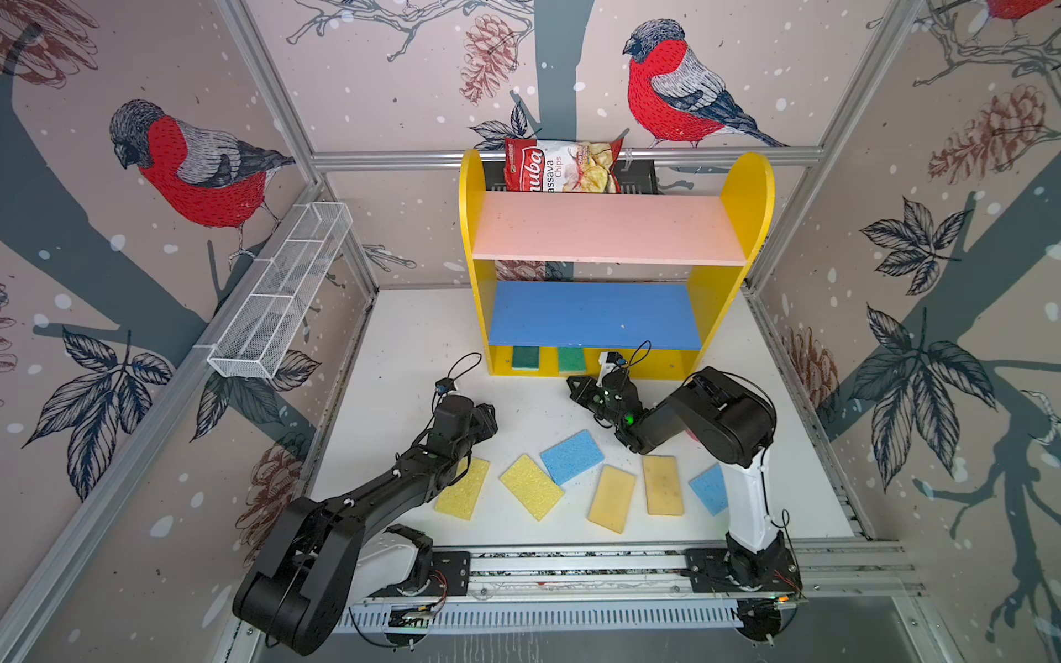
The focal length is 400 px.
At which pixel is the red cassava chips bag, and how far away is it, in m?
(533, 165), 0.876 m
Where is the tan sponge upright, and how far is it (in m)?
(662, 489), 0.837 m
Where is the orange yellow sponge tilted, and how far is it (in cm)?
(610, 508), 81.6 cm
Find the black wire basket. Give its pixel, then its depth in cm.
(632, 176), 92.8 cm
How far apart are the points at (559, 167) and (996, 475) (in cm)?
90.6
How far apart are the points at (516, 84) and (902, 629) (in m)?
1.257
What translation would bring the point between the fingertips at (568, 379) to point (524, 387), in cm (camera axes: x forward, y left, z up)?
0.8, 11.2, -1.9
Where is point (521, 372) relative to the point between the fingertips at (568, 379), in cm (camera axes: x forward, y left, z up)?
2.5, 12.0, 1.6
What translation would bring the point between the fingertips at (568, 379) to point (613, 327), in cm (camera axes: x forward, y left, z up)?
-5.2, -10.1, 13.0
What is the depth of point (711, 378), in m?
0.611
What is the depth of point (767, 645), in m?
0.684
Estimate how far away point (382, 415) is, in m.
0.973
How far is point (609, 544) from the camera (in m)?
0.794
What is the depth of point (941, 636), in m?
0.695
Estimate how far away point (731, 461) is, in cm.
54.6
